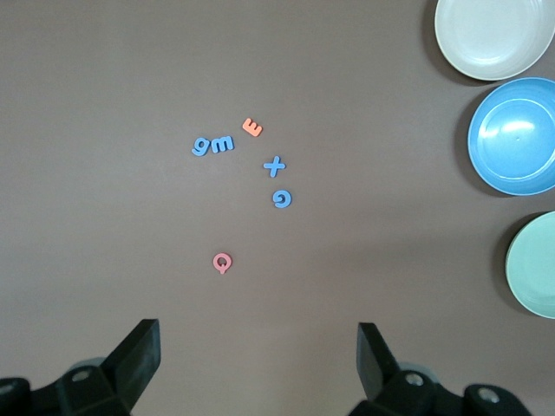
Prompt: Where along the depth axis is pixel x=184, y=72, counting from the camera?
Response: ~591 mm

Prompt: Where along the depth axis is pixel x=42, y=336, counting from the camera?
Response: ~645 mm

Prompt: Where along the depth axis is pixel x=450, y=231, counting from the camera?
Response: ~609 mm

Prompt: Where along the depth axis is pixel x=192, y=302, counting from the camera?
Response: ~632 mm

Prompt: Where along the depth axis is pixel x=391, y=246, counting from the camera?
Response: ~614 mm

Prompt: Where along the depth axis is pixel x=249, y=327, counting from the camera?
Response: ~634 mm

